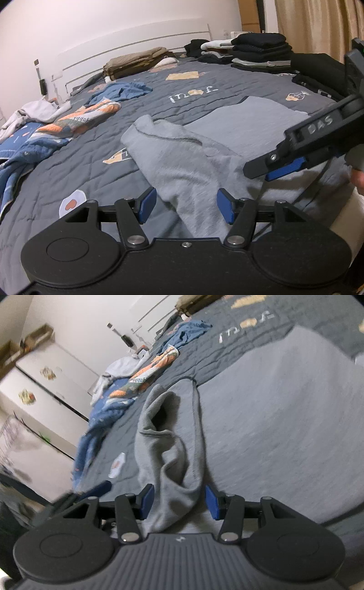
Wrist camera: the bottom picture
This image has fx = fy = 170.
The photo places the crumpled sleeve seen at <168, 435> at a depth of 22.6 cm.
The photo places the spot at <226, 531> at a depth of 6.0 cm.
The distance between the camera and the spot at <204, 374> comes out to 36.3 cm.
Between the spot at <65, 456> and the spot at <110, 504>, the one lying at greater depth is the spot at <65, 456>.
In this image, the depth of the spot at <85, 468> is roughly 60.1 cm.
